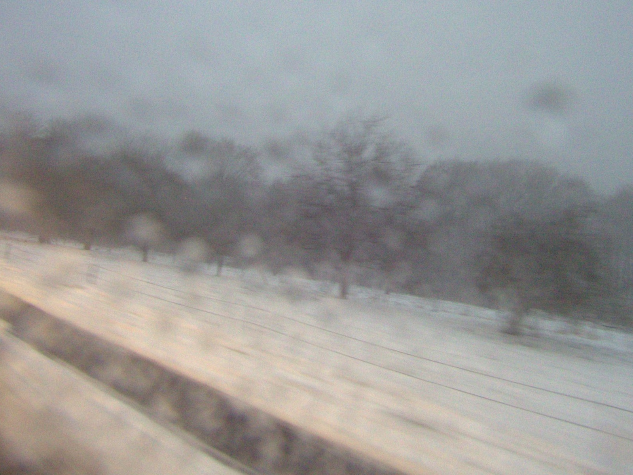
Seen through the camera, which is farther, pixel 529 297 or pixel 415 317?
pixel 415 317

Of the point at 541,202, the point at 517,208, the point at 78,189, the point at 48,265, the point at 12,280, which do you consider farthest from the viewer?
the point at 78,189

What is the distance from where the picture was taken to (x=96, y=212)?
27.6 meters

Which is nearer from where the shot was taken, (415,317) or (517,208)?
(517,208)

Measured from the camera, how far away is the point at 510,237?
1355 centimetres

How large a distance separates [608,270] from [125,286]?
44.7 feet

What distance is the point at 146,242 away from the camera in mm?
25325

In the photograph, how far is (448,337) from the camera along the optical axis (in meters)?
10.6

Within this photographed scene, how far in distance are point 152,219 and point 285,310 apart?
17843 millimetres

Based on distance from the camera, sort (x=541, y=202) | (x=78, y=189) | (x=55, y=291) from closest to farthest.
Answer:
(x=55, y=291) → (x=541, y=202) → (x=78, y=189)

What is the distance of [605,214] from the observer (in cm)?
1317

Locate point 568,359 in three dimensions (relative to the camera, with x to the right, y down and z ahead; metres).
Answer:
(6.80, 3.17, 10.07)

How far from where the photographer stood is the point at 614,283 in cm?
1247

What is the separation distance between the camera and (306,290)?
74.3ft

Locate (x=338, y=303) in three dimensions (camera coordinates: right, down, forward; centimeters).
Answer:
(99, 281, 1724)

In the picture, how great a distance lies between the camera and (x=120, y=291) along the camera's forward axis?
24.5ft

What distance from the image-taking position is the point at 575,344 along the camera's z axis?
14.7 m

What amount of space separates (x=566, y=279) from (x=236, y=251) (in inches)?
648

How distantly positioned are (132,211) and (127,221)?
563cm

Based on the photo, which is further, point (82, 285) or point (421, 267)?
point (421, 267)

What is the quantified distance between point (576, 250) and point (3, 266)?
1724 cm

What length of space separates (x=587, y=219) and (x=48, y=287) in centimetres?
1492

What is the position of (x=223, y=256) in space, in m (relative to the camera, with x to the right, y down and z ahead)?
(-5.31, 1.04, 22.72)
